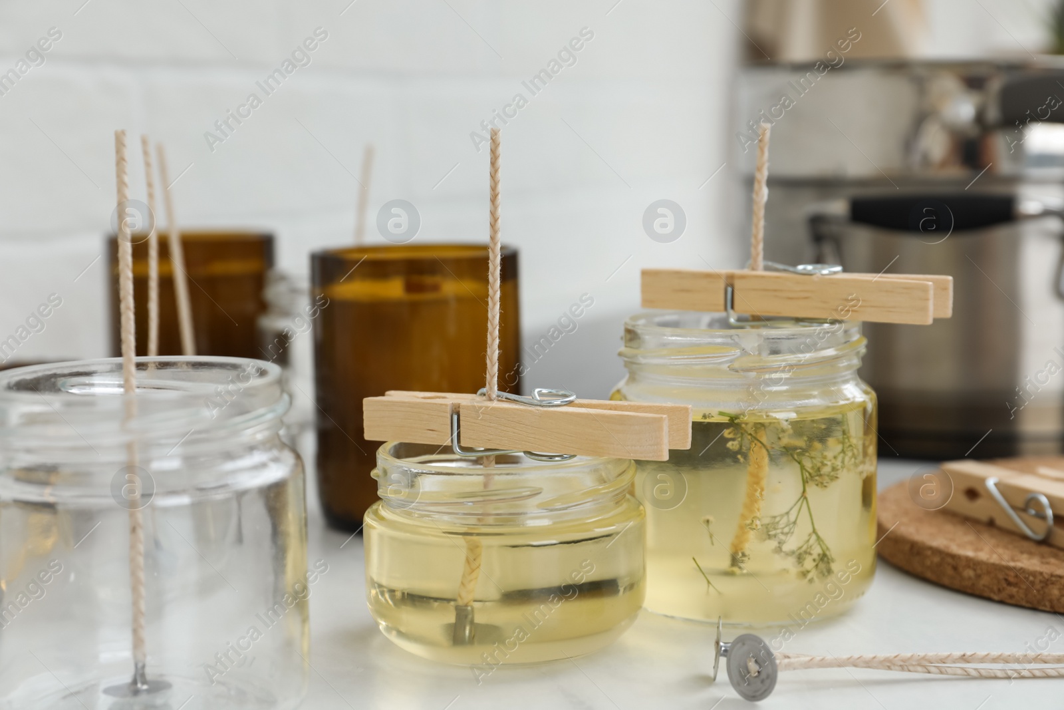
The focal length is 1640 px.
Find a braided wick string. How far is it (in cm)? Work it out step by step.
Pixel: (128, 390)
Endpoints: (120, 131), (141, 685)
Apparent size = √((141 − 120)² + (685 − 131)²) = 554 px
Real size ≈ 11.4 cm
Distance = focal length × real size ÷ apparent size = 1640 × 11.4 ÷ 554 = 33.7 cm
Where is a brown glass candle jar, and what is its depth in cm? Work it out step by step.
Pixel: (396, 346)
Endpoints: (322, 506), (457, 246)
Apparent size = √((457 − 322)² + (506 − 246)²) = 293 px
Real size ≈ 8.3 cm
Distance = focal length × real size ÷ apparent size = 1640 × 8.3 ÷ 293 = 46.5 cm
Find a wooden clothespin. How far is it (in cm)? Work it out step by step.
Pixel: (529, 425)
Endpoints: (363, 412), (689, 431)
Apparent size = √((689 − 363)² + (431 − 412)²) = 327 px
Real size ≈ 7.5 cm
Distance = focal length × real size ÷ apparent size = 1640 × 7.5 ÷ 327 = 37.6 cm
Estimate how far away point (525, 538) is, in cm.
37.4
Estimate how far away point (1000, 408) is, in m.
0.558
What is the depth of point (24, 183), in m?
0.500
